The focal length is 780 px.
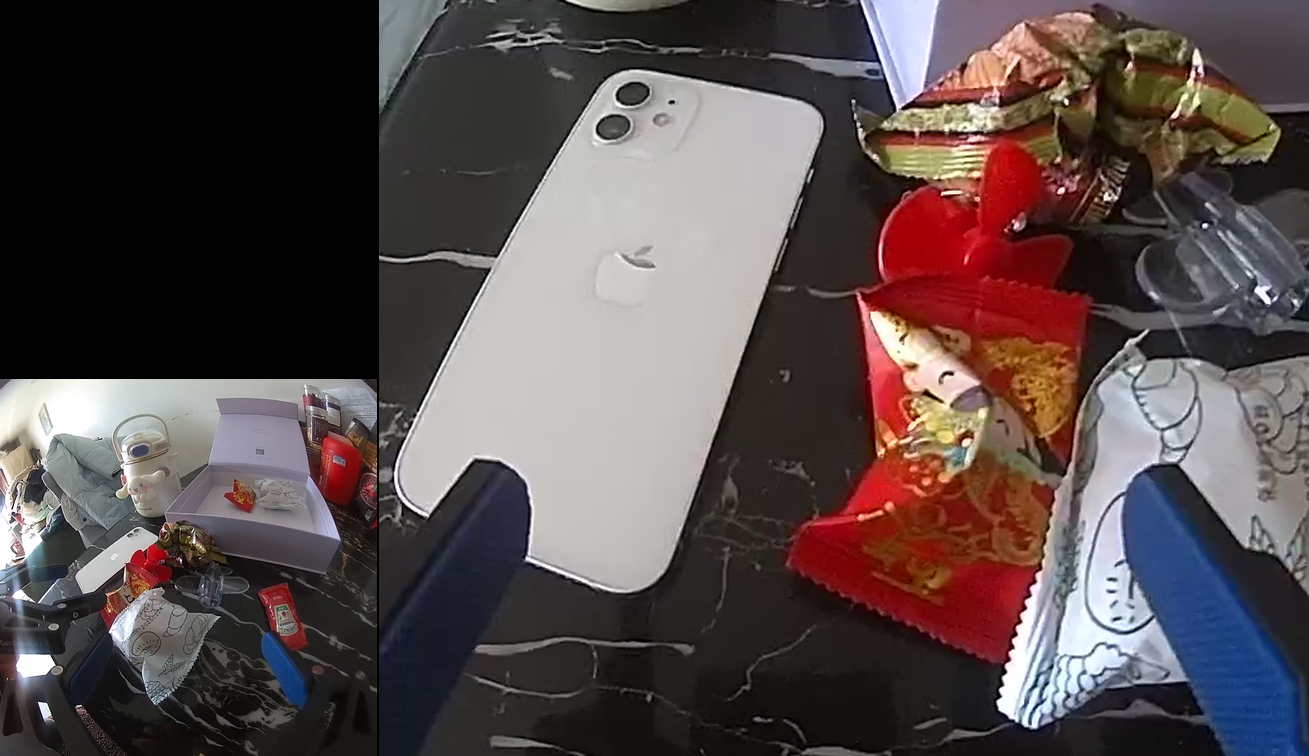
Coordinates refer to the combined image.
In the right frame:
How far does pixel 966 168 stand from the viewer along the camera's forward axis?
0.184 meters

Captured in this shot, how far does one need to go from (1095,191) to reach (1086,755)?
0.449ft

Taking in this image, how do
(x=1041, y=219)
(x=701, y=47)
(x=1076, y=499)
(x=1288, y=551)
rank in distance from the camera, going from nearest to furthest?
(x=1288, y=551) < (x=1076, y=499) < (x=1041, y=219) < (x=701, y=47)

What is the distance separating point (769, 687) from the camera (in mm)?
156

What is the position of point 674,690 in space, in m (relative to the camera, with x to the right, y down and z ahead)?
(-0.035, 0.068, 0.154)

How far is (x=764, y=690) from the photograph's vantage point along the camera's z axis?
15.6cm

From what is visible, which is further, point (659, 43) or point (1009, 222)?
point (659, 43)

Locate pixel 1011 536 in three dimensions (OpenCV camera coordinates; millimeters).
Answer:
(34, 33, 154)

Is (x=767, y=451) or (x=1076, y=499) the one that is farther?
(x=767, y=451)

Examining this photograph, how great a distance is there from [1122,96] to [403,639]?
17.6 centimetres

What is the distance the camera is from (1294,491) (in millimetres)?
132

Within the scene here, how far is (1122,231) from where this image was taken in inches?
8.34

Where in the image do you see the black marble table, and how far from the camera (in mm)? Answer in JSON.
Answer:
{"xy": [727, 722], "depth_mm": 152}

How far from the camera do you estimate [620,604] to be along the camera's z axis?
0.528 ft

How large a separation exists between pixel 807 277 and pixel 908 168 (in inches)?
1.54

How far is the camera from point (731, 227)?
0.641ft

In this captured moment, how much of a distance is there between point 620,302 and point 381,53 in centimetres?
52.8

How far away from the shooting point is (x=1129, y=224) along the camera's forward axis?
0.213 metres
